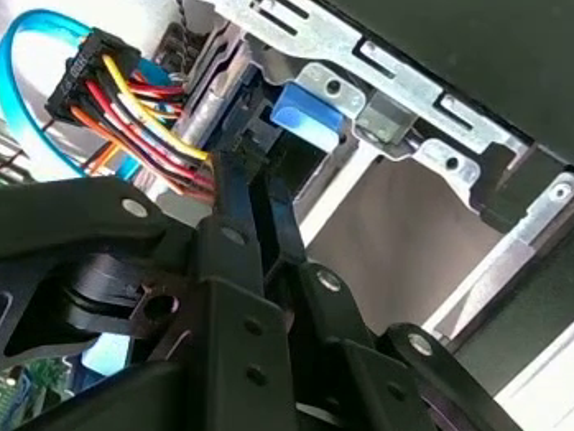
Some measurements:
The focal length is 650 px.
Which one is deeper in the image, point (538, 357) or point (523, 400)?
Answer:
Point (523, 400).
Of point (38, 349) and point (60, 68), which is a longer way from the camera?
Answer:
Point (60, 68).
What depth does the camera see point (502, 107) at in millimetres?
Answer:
146 mm.
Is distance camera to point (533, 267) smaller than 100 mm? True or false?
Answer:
False.
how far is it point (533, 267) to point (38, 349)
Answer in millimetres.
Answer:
118 mm.
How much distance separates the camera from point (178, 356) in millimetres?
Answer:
93 mm.
